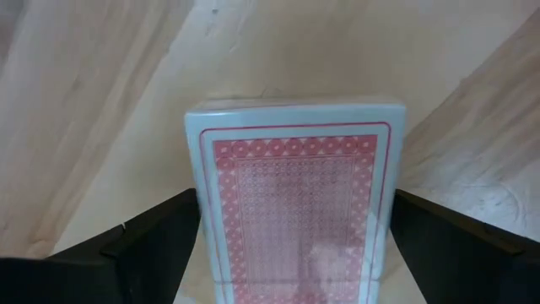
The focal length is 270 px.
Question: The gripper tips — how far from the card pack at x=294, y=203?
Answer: 0.7 in

